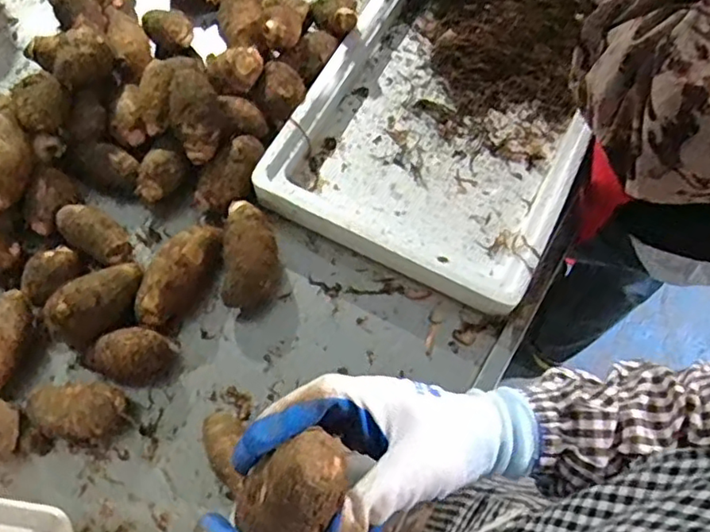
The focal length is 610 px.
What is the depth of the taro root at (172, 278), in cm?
60.5
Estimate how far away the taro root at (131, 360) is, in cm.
57.4
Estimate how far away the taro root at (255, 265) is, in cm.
61.5
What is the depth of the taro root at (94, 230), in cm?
61.3
